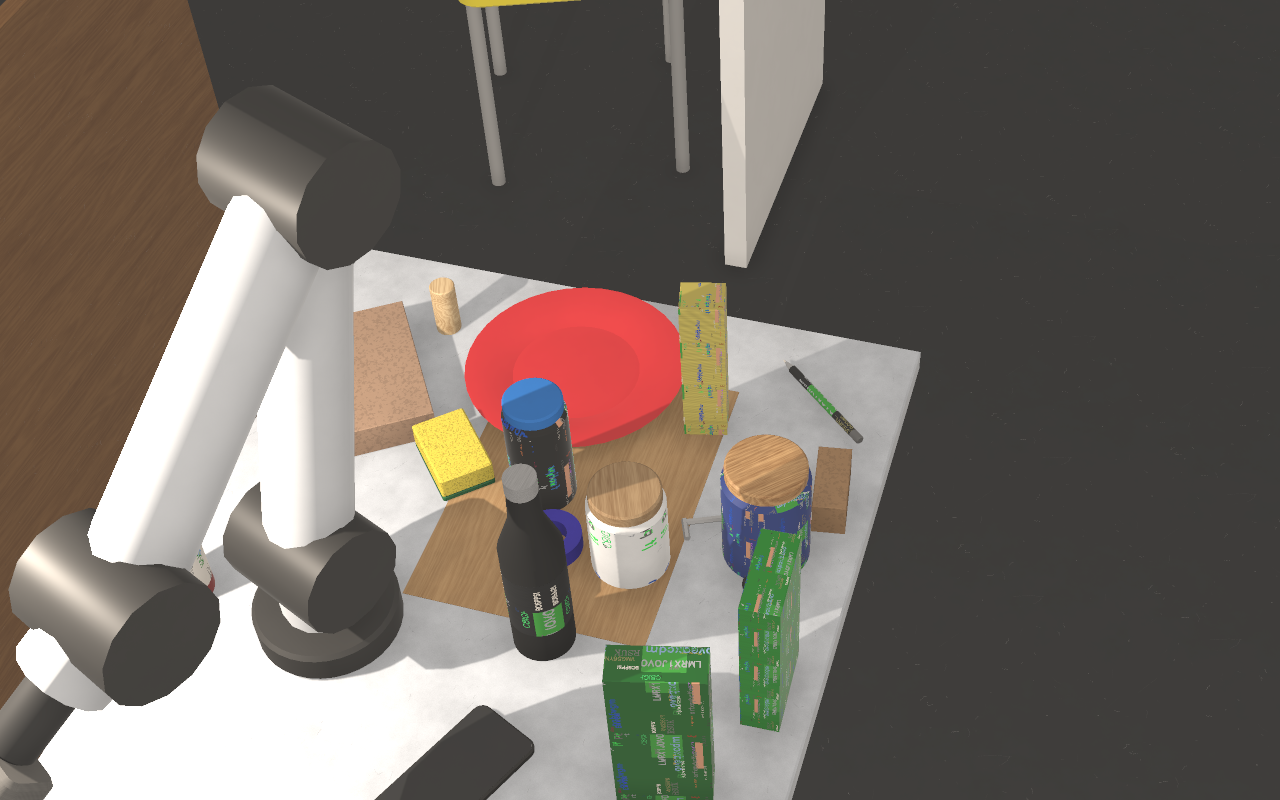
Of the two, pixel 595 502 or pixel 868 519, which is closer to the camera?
pixel 595 502

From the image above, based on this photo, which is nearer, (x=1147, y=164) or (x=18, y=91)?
(x=18, y=91)

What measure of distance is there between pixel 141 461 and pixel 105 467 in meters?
0.618

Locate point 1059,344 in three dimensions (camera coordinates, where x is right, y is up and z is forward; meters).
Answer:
(0.765, 0.101, 3.099)

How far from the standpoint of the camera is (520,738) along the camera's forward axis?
1530mm

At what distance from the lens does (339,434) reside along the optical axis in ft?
4.755

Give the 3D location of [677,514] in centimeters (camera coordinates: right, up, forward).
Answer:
(3.8, -11.5, 170.7)

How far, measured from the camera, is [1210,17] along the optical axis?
3.758 m

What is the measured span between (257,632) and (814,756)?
117.5 centimetres

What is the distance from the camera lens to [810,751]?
2549mm

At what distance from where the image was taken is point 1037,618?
2.691 meters

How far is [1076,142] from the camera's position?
3489mm

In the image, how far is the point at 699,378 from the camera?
171.6 cm

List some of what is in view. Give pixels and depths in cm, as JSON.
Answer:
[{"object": "box", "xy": [831, 490], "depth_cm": 166.7}]

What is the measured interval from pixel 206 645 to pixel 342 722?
27.6 cm

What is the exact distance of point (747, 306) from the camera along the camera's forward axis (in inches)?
126.40

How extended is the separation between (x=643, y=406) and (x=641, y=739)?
47.0cm

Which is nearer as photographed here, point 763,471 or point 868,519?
point 763,471
